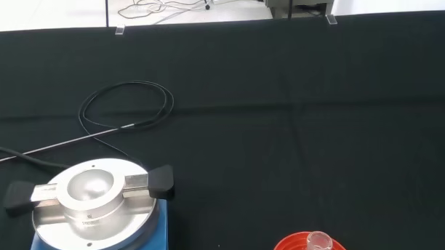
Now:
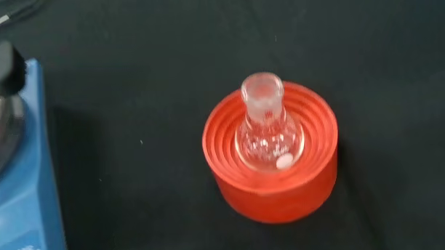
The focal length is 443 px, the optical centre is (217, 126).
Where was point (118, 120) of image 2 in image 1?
[204, 225]
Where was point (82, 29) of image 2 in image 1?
[186, 151]
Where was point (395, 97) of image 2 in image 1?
out of view
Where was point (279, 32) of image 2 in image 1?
[323, 195]
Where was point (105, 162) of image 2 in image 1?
out of view
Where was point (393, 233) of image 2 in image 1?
out of view
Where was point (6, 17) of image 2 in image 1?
[133, 124]
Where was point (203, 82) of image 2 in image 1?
[267, 215]
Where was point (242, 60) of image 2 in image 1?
[295, 207]
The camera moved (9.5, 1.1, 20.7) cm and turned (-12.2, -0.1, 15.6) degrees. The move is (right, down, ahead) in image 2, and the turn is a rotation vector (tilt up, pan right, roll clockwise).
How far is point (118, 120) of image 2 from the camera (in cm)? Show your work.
In image 1: (204, 225)
Lens distortion: small
Without the rotation = (204, 225) rotated by (12.2, 0.1, -15.6) degrees = (219, 130)
Parallax in x = 219 - 118 = 101 px
Pixels from centre = 219 - 217 = 2 px
Depth = (focal length * move right - pixels from centre * move ahead) / parallax = (443 * 9.5 - 2 * 20.7) / 101 = (4208.5 - 41.4) / 101 = 4167.1 / 101 = 41.3 cm
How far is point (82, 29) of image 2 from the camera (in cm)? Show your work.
In image 1: (186, 151)
Lens distortion: small
Without the rotation = (186, 151) rotated by (12.2, 0.1, -15.6) degrees = (182, 65)
Parallax in x = 182 - 82 = 100 px
Pixels from centre = 182 - 217 = -35 px
Depth = (focal length * move right - pixels from centre * move ahead) / parallax = (443 * 9.5 - (-35) * 20.7) / 100 = (4208.5 - (-724.5)) / 100 = 4933 / 100 = 49.3 cm
